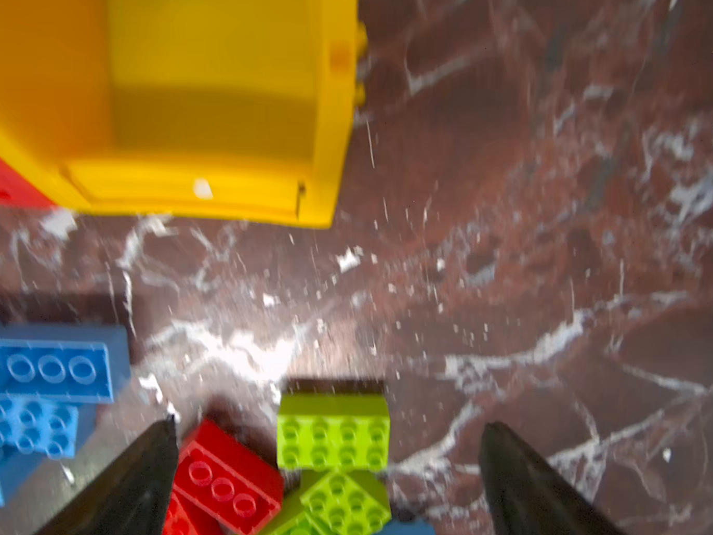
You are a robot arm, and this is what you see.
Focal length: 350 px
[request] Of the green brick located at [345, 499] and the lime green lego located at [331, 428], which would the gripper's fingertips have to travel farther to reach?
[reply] the green brick
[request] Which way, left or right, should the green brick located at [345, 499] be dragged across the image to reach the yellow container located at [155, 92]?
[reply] left
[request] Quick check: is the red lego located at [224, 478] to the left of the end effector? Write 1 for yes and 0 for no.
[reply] 1
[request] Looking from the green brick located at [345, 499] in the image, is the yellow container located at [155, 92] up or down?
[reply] up
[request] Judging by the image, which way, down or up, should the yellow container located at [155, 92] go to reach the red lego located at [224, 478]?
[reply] down
